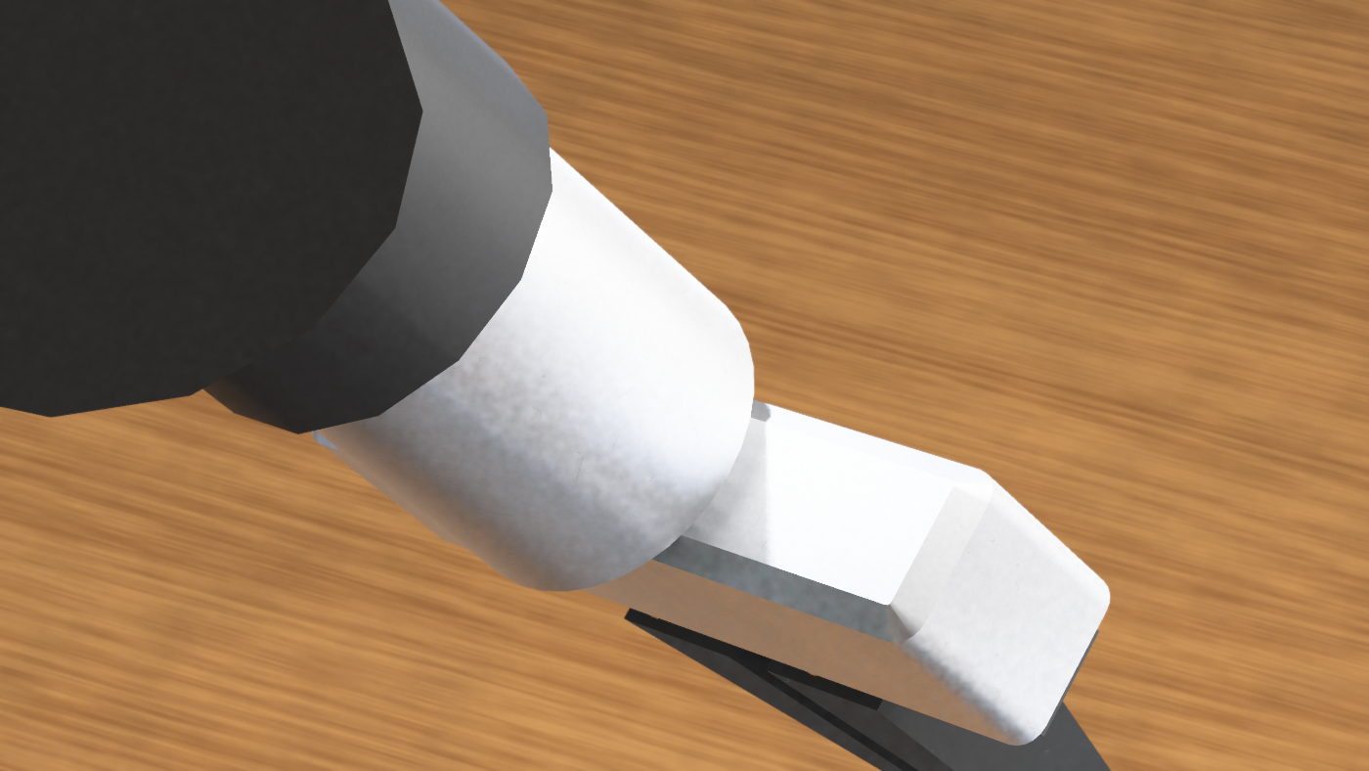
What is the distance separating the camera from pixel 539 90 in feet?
10.219

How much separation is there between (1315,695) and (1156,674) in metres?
0.089

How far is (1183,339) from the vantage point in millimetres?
2926

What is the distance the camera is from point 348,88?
57.5 cm

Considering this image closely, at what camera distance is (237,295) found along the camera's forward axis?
23.24 inches

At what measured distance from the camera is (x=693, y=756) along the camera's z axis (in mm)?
2628

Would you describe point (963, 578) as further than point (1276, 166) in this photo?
No

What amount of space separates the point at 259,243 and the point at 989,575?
0.126 metres

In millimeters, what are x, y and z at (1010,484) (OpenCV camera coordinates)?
(192, 58, 2814)

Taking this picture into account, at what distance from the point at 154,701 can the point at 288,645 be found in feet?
0.281

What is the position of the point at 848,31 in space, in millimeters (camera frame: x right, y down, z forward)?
(109, -234, 3174)

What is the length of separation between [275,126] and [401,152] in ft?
0.055

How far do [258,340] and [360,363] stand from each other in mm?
33

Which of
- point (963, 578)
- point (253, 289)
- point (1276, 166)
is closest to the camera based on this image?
point (253, 289)

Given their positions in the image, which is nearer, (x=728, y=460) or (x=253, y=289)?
(x=253, y=289)

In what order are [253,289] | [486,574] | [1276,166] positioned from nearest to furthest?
[253,289] → [486,574] → [1276,166]

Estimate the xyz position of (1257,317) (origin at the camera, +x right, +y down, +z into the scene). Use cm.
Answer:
(35.2, -4.2, 294.4)

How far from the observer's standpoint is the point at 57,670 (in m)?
2.671

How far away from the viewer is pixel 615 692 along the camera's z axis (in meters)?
2.667

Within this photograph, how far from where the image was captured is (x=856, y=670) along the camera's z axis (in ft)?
2.244

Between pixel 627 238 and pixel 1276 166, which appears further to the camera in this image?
pixel 1276 166

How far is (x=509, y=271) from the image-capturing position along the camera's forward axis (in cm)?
63.0
